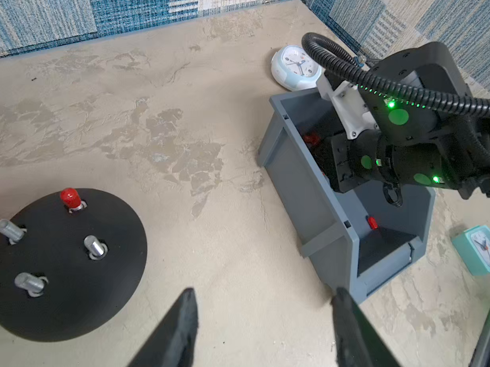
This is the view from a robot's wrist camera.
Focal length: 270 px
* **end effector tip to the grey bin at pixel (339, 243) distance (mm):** 220
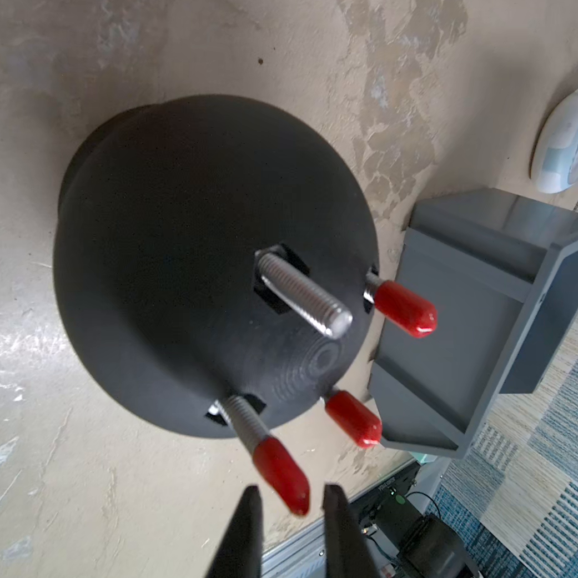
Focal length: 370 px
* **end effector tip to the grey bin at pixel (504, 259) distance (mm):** 234
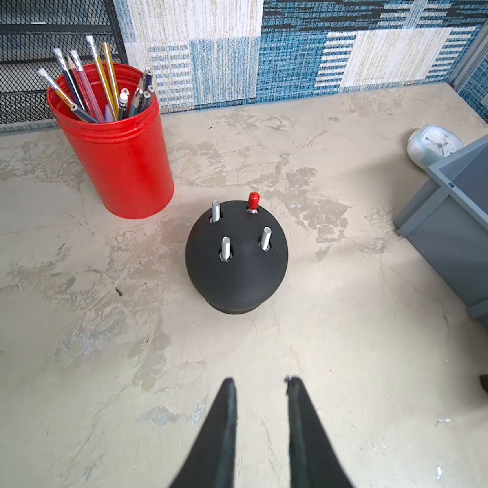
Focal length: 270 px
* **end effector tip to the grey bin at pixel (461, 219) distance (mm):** 368
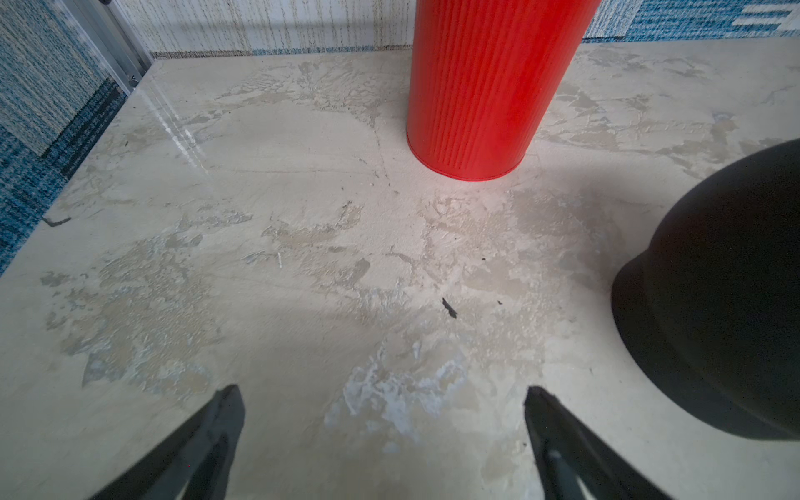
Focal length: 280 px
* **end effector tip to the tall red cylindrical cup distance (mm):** 170
